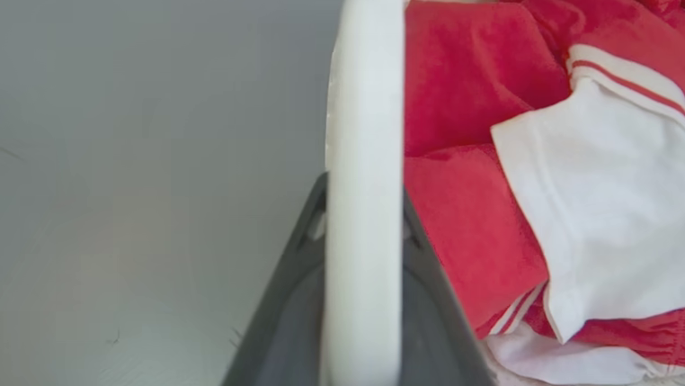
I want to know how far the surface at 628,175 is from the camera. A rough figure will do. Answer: 0.17 m
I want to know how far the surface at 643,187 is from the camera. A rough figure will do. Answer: 0.17 m
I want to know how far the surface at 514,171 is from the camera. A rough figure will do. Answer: 0.16 m
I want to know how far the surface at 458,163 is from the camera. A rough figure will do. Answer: 0.16 m
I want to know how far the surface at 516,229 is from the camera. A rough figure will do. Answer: 0.17 m
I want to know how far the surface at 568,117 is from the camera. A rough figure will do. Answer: 0.16 m
